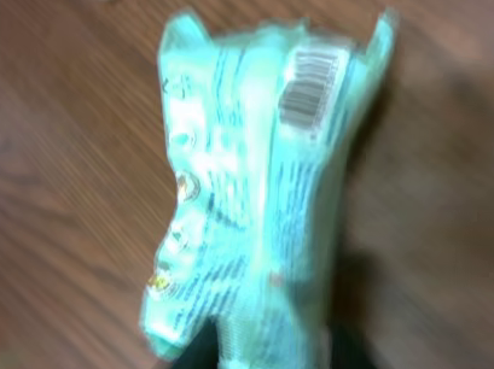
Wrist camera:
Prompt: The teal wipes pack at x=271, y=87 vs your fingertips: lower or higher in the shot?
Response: higher

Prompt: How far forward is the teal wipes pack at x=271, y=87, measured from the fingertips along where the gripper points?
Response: 1.6 inches

